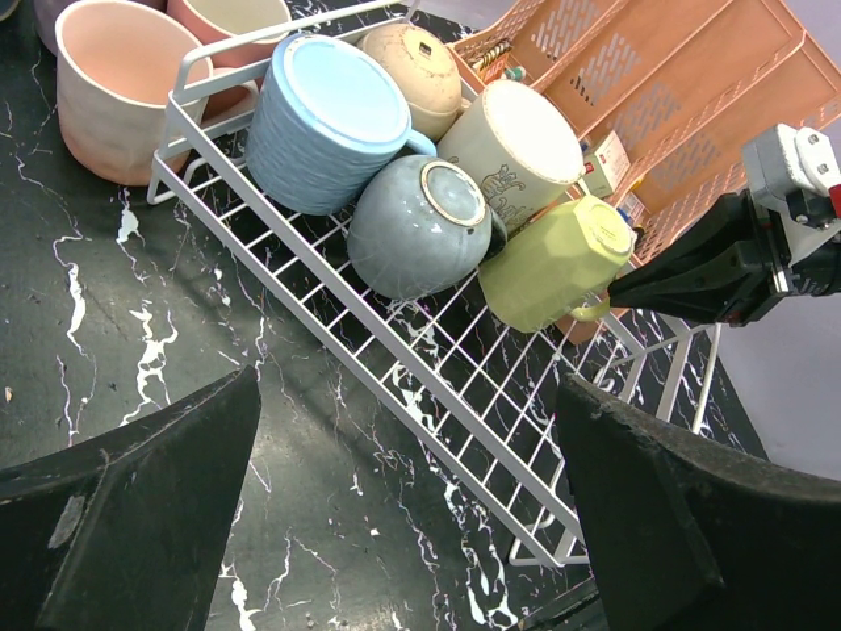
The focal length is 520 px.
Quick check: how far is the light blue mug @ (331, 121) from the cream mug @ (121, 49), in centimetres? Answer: around 15.9cm
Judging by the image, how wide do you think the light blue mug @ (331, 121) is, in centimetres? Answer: around 11.8cm
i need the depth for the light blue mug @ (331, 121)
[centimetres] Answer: around 31.8cm
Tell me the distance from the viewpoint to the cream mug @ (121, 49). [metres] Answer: around 0.342m
